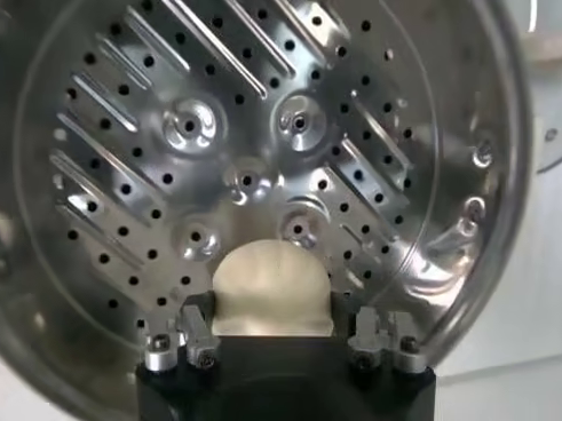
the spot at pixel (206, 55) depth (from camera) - 22.3 cm.
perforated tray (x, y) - (251, 172)
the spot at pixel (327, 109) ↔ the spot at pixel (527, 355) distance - 54.1 cm.
